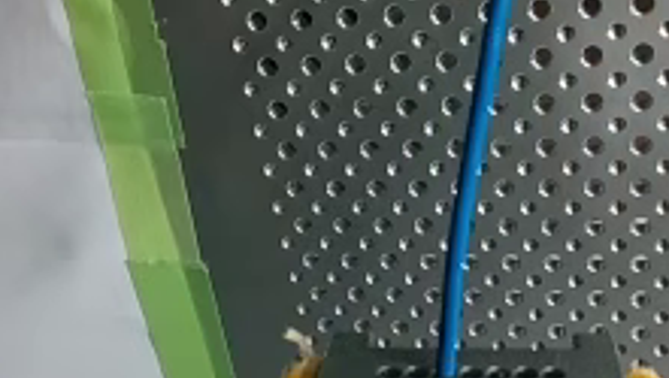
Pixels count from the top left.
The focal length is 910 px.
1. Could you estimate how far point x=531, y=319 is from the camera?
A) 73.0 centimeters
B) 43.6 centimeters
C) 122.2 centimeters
B)
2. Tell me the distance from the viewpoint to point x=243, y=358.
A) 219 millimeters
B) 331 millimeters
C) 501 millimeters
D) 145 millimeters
C)
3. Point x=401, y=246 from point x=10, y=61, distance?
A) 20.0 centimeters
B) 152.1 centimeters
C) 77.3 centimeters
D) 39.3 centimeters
A)
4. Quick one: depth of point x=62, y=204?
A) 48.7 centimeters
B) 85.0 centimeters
A)
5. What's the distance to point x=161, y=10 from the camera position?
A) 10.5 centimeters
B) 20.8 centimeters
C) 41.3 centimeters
C)
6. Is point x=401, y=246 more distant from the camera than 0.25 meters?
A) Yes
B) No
A)
